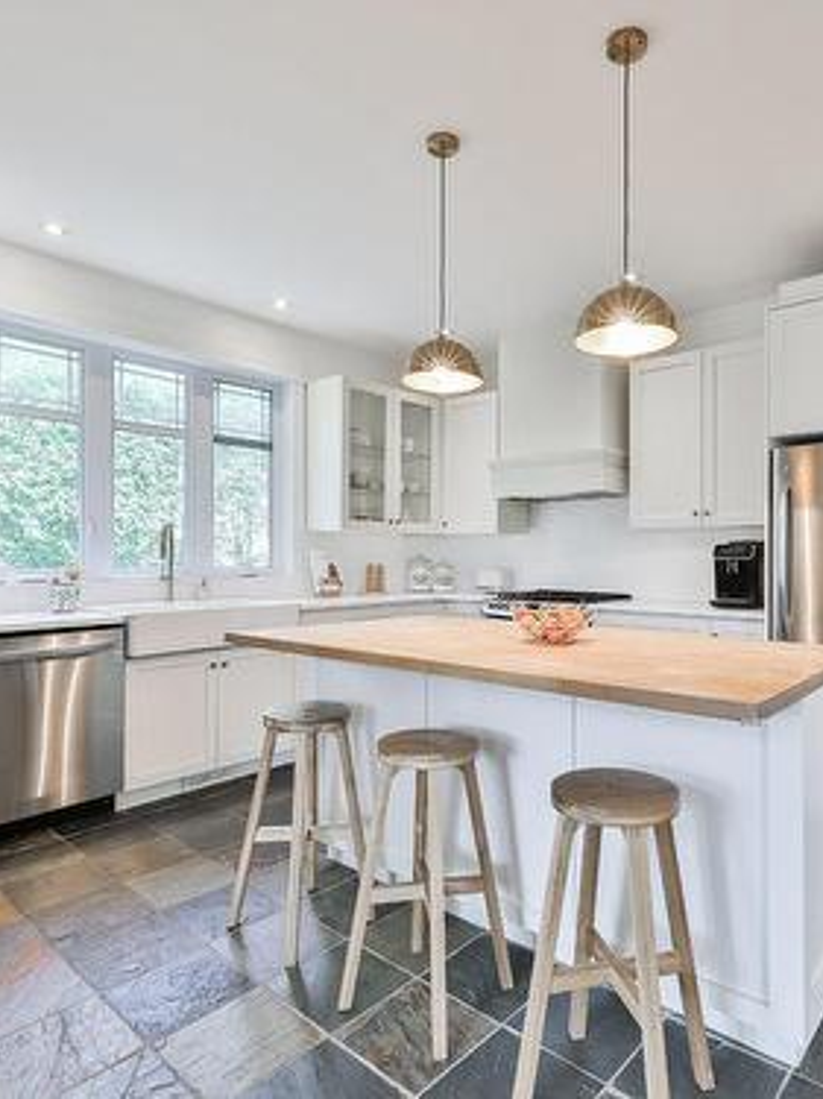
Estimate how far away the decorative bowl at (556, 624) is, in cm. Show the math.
Opposite edges: (513, 624), (590, 624)
Real span ≈ 25.2 cm
Span in the image = 590 - 513 = 77 px
Focal length ≈ 720 px
Depth = focal length · real span / span in the image = 720 · 25.2 / 77 = 235.6 cm
